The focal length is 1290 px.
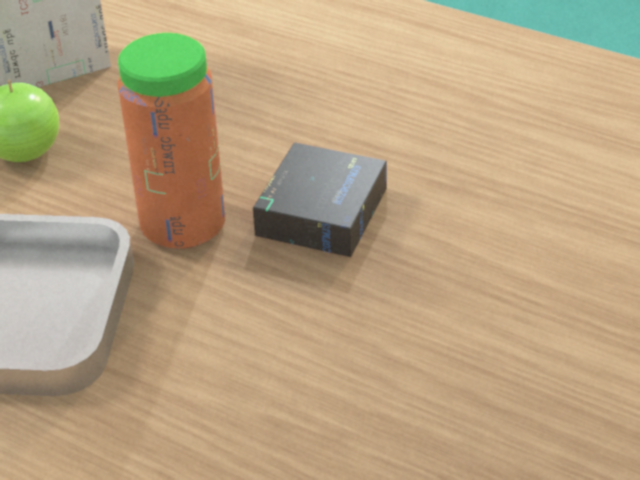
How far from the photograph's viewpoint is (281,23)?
114.6 cm

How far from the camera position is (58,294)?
0.884 m

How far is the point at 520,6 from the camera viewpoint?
8.723 feet

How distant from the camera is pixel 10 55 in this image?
1050 millimetres

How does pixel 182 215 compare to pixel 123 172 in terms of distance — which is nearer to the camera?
pixel 182 215

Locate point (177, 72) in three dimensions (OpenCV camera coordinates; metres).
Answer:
(-0.091, -0.107, 0.827)

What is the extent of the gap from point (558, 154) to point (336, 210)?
0.198 m

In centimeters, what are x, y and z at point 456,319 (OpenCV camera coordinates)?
(9.1, 5.3, 85.9)

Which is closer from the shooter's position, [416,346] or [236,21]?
[416,346]

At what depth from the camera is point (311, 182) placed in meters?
0.929

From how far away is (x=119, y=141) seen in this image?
1020mm

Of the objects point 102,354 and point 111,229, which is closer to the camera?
point 102,354

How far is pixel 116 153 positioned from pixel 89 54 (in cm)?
12.1

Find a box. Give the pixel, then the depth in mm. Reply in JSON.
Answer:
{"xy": [320, 199], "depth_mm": 914}

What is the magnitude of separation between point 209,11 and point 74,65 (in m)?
0.147

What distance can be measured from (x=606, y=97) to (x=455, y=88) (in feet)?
0.401

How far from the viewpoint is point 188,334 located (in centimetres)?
85.5

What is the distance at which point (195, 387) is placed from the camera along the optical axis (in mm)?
819
